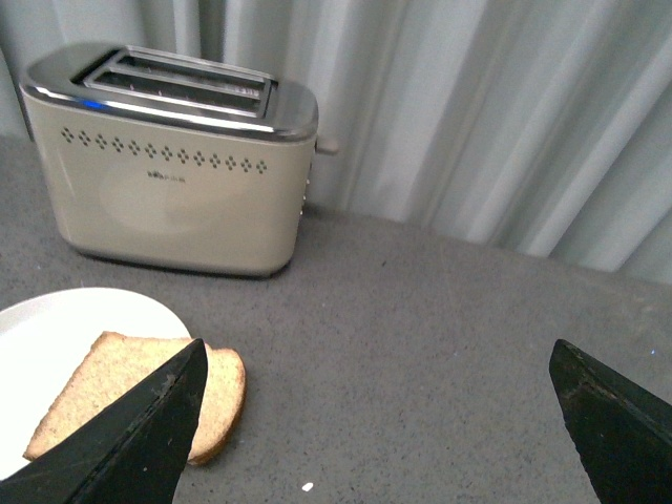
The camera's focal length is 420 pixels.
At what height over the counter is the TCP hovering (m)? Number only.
0.252
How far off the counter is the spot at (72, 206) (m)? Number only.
0.074
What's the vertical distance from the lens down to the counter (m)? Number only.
0.328
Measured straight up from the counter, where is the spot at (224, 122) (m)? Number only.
0.183
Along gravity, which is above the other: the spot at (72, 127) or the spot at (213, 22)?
spot at (213, 22)
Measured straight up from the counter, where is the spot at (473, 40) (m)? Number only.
0.262
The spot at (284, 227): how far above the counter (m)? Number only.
0.077
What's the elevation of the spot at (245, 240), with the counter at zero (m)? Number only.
0.063
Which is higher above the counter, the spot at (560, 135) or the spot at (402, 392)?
spot at (560, 135)
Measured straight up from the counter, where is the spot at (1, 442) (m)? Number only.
0.000
